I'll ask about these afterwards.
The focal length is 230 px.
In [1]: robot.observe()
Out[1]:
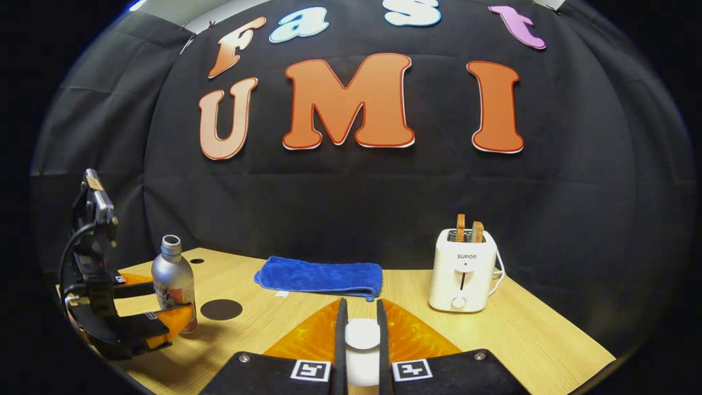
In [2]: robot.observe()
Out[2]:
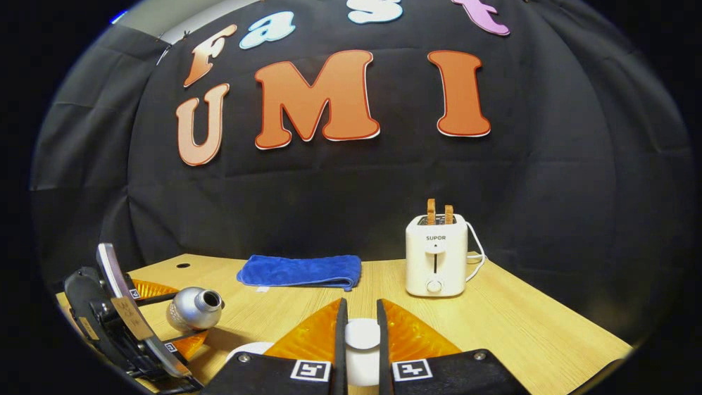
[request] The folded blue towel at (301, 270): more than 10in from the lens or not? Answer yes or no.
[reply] yes
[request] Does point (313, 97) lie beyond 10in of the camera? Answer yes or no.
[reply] yes
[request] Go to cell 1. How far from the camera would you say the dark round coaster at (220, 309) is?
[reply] roughly 14.5in
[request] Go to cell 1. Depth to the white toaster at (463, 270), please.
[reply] roughly 13.3in
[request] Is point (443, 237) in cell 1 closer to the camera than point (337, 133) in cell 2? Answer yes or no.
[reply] yes
